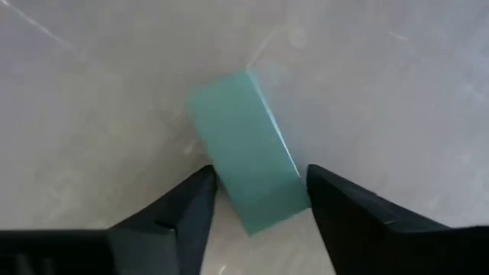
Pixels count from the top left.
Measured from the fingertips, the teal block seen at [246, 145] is 0.024 m away.
